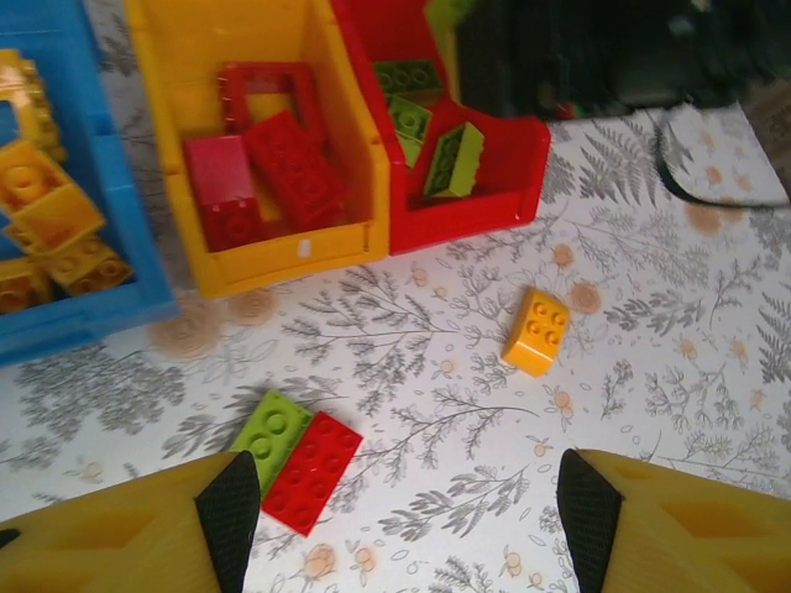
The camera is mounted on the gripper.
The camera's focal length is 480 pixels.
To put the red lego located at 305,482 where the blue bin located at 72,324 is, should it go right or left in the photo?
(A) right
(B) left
B
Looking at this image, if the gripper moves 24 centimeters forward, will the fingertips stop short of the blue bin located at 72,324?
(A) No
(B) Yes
A
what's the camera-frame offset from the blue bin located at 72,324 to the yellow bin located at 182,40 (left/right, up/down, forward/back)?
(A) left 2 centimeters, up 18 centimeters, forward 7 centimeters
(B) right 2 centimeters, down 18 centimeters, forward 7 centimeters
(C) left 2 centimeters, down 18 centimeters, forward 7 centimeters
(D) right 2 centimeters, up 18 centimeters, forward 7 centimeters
D
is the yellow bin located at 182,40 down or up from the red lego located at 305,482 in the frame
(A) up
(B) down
A
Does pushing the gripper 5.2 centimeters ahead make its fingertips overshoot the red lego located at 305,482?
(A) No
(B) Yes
A
